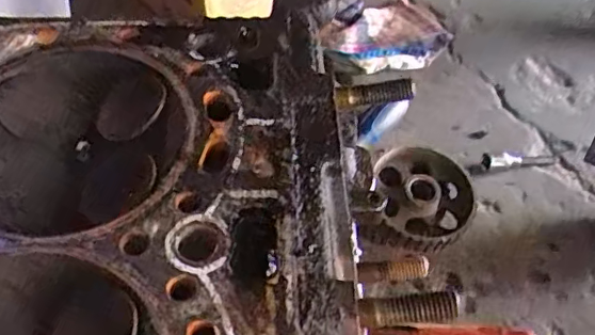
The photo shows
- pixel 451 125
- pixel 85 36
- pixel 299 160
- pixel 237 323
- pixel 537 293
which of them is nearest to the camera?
pixel 237 323

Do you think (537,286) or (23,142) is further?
(537,286)

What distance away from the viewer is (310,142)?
177 mm

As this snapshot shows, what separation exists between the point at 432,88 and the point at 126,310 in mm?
562

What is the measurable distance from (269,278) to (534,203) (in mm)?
475

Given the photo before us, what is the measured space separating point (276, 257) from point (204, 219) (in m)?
0.023

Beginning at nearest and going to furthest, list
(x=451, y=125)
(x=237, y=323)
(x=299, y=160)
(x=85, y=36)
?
1. (x=237, y=323)
2. (x=299, y=160)
3. (x=85, y=36)
4. (x=451, y=125)

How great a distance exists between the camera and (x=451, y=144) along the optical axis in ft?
2.047

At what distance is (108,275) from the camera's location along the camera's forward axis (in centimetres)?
15.0

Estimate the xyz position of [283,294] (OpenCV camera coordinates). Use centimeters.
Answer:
(-0.4, 3.2, 14.9)

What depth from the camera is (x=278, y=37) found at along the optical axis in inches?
7.83

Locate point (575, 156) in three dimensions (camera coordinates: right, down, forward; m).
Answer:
(0.281, -0.011, 0.606)

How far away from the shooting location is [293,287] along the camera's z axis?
0.493ft

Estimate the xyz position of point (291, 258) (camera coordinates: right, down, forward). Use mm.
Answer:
(-2, 24, 155)

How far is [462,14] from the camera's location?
700 millimetres

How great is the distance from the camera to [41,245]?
155mm

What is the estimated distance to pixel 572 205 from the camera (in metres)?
0.561

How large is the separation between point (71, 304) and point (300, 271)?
5.8 cm

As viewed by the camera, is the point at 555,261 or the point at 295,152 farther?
the point at 555,261

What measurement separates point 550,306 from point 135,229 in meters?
0.458

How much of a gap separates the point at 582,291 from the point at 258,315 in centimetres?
45.7

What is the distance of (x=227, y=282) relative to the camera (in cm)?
15.1

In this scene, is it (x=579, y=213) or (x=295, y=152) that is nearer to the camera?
(x=295, y=152)
